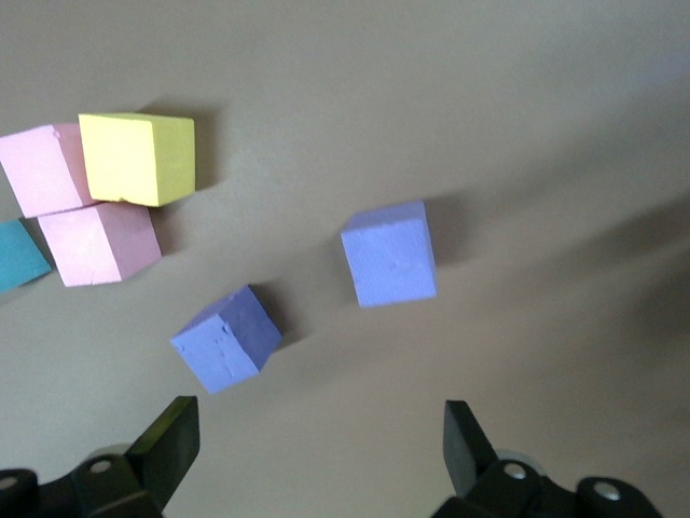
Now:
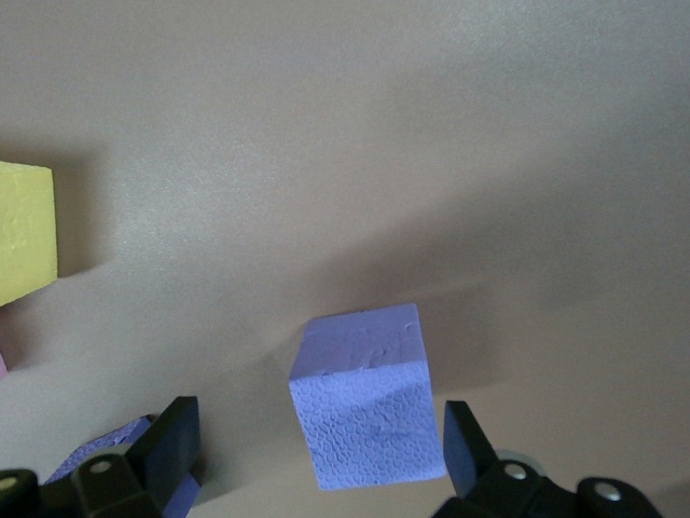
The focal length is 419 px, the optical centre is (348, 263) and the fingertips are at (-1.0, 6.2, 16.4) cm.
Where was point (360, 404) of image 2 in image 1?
[383, 248]
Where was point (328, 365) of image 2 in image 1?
[364, 226]
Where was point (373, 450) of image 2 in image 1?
[392, 278]
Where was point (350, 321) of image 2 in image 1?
[380, 211]
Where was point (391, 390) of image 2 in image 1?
[402, 239]
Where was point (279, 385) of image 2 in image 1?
[334, 260]
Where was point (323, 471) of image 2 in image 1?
[362, 292]
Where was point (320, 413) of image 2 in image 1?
[360, 254]
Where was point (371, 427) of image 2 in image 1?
[390, 263]
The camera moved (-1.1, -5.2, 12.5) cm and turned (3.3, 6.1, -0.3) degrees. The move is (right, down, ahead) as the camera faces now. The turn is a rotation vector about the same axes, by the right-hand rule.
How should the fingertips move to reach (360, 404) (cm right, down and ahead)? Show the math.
Same point in image 1: (383, 248)
Lens distortion: small
Without the rotation = (383, 248) rotated by (-3.3, -6.1, 0.3) degrees = (338, 272)
Parallax in y = 272 - 404 = -132 px
Pixels from centre = 272 - 263 = 9 px
Depth = (focal length * move down - pixels from centre * move ahead) / parallax = (419 * (-5.2) - 9 * 12.5) / (-132) = (-2178.8 - 112.5) / (-132) = -2291.3 / (-132) = 17.4 cm
Right of the camera = (x - centre x) * depth / focal length = (360 - 348) * 17.4 / 419 = 0.5 cm
Down from the camera = (y - centre y) * depth / focal length = (404 - 263) * 17.4 / 419 = 5.9 cm
Offset = (right, down, depth) - fingertips = (0.5, 5.9, 17.4) - (-1.0, 6.2, 16.4) = (1.5, -0.3, 1.0) cm
Between the fingers? maybe
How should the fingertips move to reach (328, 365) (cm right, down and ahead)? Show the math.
Same point in image 1: (364, 226)
Lens distortion: small
Without the rotation = (364, 226) rotated by (-3.3, -6.1, 0.3) degrees = (319, 250)
Parallax in y = 250 - 365 = -115 px
Pixels from centre = 250 - 263 = -13 px
Depth = (focal length * move down - pixels from centre * move ahead) / parallax = (419 * (-5.2) - (-13) * 12.5) / (-115) = (-2178.8 - (-162.5)) / (-115) = -2016.3 / (-115) = 17.5 cm
Right of the camera = (x - centre x) * depth / focal length = (328 - 348) * 17.5 / 419 = -0.8 cm
Down from the camera = (y - centre y) * depth / focal length = (365 - 263) * 17.5 / 419 = 4.3 cm
Offset = (right, down, depth) - fingertips = (-0.8, 4.3, 17.5) - (-1.0, 6.2, 16.4) = (0.2, -1.9, 1.1) cm
Between the fingers? no
